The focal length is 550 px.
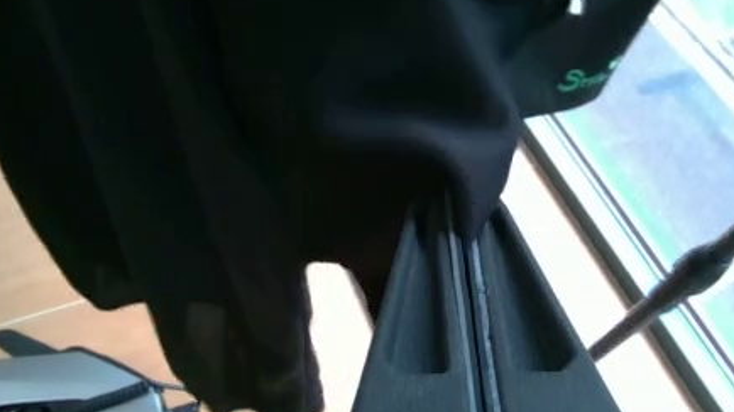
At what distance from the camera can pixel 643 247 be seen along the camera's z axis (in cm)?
135.6

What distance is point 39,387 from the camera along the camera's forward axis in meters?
0.892

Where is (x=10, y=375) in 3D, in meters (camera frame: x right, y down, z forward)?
(-0.568, 0.273, 0.901)

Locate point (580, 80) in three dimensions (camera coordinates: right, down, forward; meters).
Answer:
(0.282, -0.166, 0.703)

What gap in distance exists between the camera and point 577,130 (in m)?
1.541

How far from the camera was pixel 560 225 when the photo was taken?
144.2 centimetres

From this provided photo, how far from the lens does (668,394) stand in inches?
47.87

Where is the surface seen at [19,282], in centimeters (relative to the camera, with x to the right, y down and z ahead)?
(-76.2, 17.1, 124.7)

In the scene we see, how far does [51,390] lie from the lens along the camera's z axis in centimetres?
89.0

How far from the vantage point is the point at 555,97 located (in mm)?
725

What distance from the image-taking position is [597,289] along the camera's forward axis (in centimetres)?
134.5

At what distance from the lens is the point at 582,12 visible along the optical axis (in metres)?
0.597

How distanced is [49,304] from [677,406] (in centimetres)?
143.9
